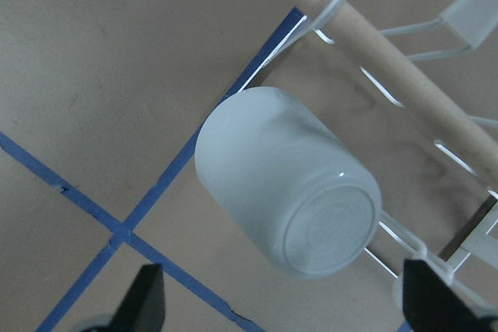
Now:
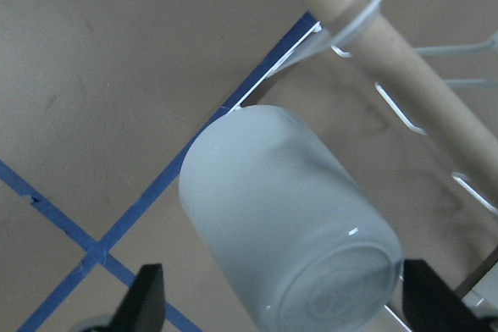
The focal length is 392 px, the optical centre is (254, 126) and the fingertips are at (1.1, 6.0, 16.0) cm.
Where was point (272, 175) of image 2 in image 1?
[272, 140]
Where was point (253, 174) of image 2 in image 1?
[257, 140]
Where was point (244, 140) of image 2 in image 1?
[248, 114]
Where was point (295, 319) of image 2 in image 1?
[298, 249]
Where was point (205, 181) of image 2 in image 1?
[218, 151]
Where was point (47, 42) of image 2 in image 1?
[67, 48]
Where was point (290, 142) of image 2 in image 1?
[286, 113]
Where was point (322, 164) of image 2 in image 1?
[311, 128]
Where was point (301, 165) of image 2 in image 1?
[295, 130]
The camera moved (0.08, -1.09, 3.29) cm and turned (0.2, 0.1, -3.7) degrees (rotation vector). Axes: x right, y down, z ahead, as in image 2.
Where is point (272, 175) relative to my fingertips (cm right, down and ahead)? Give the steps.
In image 1: (272, 140)
Lens distortion: small
Without the rotation = (272, 140) rotated by (-0.2, -0.1, 3.7) degrees = (270, 142)
Shift in y = 142 - 175 = -33 px
Pixels from centre = 142 - 126 = 16 px
Depth = (focal length × move down - pixels from centre × move ahead) / shift = (392 × (-1.09) - 16 × 3.29) / (-33) = (-427.28 - 52.64) / (-33) = -479.92 / (-33) = 14.5 cm
Right of the camera = (x - centre x) × depth / focal length = (272 - 254) × 14.5 / 392 = 0.7 cm
Down from the camera = (y - centre y) × depth / focal length = (175 - 126) × 14.5 / 392 = 1.8 cm
Offset = (right, down, depth) - fingertips = (0.7, 1.8, 14.5) - (1.1, 6.0, 16.0) = (-0.4, -4.2, -1.5) cm
Between the fingers? no
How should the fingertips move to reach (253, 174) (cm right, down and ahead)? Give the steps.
In image 1: (257, 140)
Lens distortion: small
Without the rotation = (257, 140) rotated by (-0.2, -0.1, 3.7) degrees = (255, 142)
Shift in y = 142 - 174 = -32 px
Pixels from centre = 142 - 126 = 16 px
Depth = (focal length × move down - pixels from centre × move ahead) / shift = (392 × (-1.09) - 16 × 3.29) / (-32) = (-427.28 - 52.64) / (-32) = -479.92 / (-32) = 15.0 cm
Right of the camera = (x - centre x) × depth / focal length = (253 - 254) × 15.0 / 392 = 0.0 cm
Down from the camera = (y - centre y) × depth / focal length = (174 - 126) × 15.0 / 392 = 1.8 cm
Offset = (right, down, depth) - fingertips = (0.0, 1.8, 15.0) - (1.1, 6.0, 16.0) = (-1.1, -4.2, -1.0) cm
Between the fingers? no
